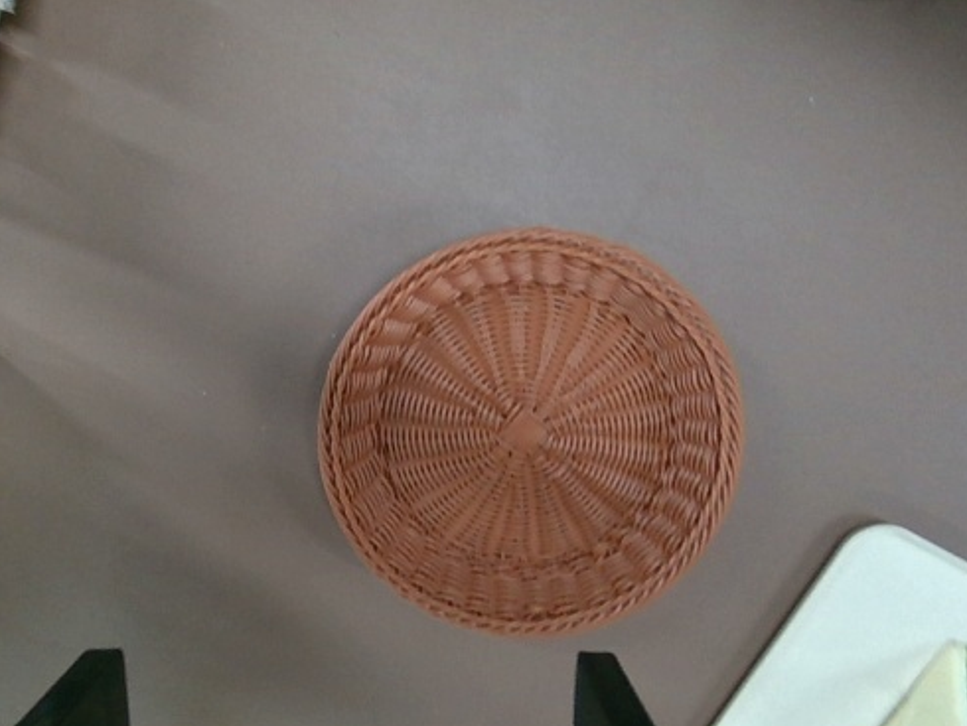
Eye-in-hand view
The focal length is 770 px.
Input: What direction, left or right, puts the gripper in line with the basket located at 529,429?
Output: right
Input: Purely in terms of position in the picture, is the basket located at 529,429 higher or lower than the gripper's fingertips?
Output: higher
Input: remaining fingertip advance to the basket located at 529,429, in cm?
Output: 41.1 centimetres
